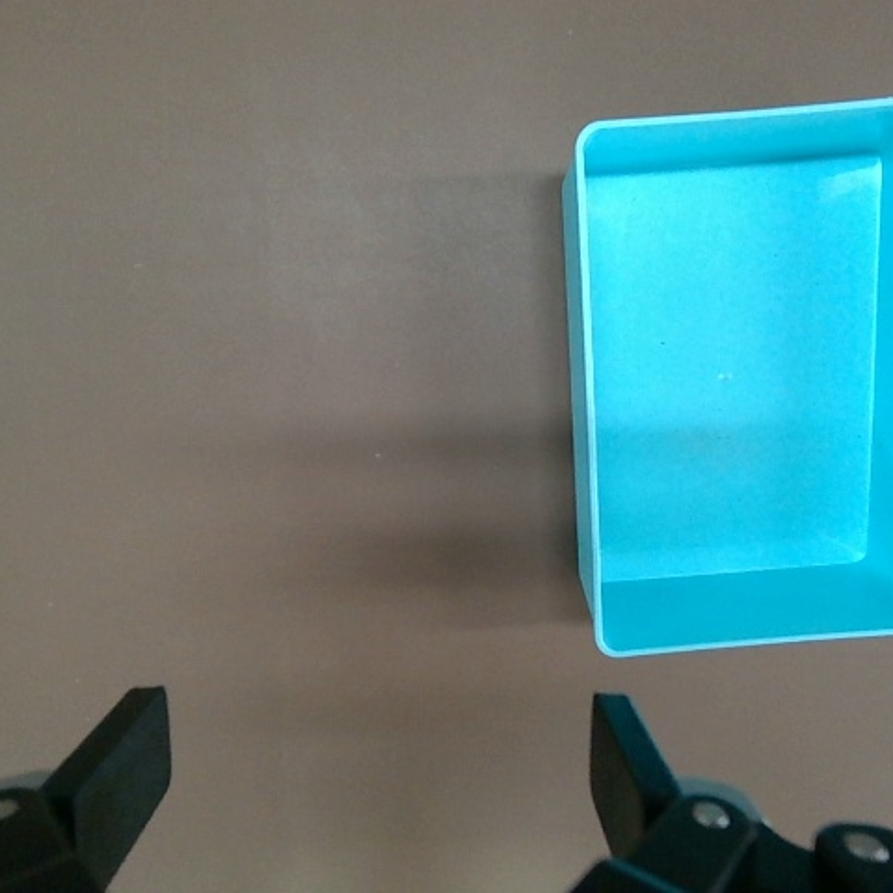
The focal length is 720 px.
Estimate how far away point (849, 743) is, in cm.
57.4
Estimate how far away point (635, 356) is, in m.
0.516
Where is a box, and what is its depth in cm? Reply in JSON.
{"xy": [784, 270], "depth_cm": 50.6}
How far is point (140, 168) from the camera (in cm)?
48.9
